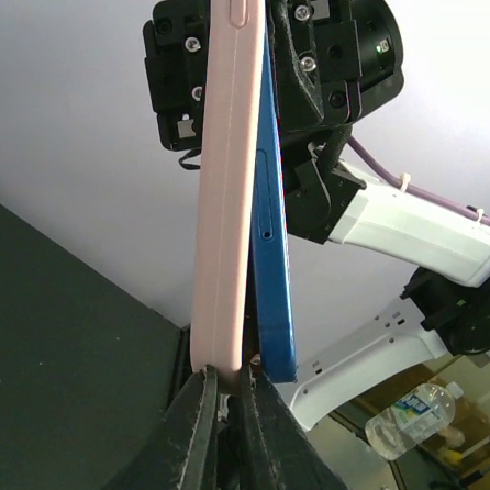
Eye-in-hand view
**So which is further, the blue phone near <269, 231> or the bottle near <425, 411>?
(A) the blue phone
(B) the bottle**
B

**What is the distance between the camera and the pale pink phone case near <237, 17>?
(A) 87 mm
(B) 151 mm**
A

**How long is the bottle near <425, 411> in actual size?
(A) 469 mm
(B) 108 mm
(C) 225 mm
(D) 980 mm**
C

